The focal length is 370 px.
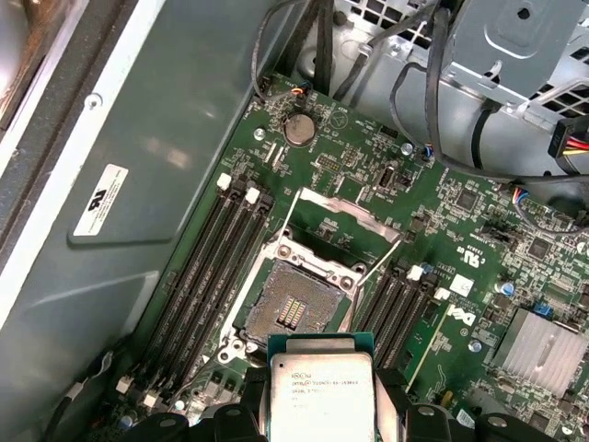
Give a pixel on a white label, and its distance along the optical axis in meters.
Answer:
(109, 198), 0.146 meters

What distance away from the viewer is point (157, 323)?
24.7cm

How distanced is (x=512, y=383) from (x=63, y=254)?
0.895ft

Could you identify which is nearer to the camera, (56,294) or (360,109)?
(56,294)

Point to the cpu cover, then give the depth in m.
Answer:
(345, 209), 0.246 m

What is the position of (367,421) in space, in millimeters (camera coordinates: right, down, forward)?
(28, 75, 138)

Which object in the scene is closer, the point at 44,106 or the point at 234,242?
the point at 44,106

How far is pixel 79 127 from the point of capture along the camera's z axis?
0.333 ft

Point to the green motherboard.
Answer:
(433,221)

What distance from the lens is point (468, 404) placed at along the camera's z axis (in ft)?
0.70

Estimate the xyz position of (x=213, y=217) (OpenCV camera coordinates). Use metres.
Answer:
(-0.054, -0.006, 0.245)

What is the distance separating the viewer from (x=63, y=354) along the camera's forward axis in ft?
0.58

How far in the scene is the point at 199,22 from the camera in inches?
5.74

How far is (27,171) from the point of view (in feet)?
0.33

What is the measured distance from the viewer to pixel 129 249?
18.6cm

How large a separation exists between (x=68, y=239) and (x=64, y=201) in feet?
0.12

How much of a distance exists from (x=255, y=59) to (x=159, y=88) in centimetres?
8.9

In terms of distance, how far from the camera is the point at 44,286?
133 millimetres

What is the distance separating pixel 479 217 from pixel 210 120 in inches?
7.31

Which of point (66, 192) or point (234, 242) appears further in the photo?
point (234, 242)
